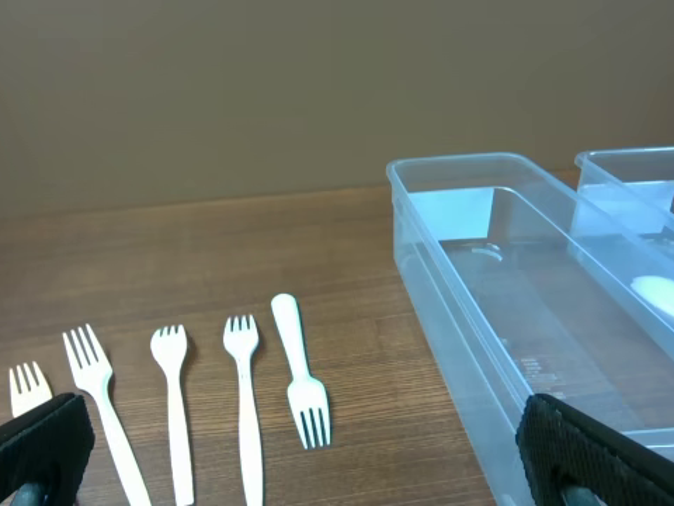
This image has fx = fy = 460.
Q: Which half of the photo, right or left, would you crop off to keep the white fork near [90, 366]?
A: Right.
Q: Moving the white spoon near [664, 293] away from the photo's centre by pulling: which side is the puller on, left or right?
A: Right.
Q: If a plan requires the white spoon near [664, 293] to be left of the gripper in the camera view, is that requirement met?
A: No.
